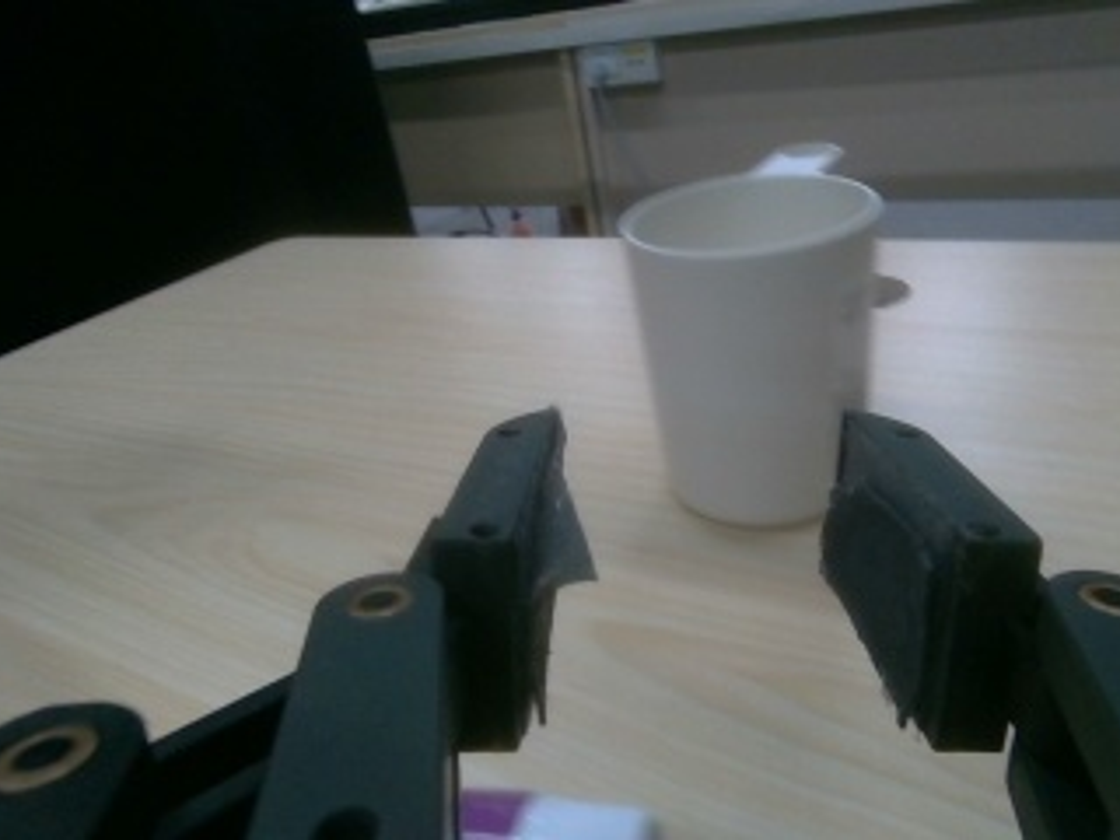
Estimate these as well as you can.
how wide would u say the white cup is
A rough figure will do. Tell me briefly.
Around 7 cm, I'd say.
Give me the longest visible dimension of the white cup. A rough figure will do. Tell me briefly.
Somewhere around 12 cm.
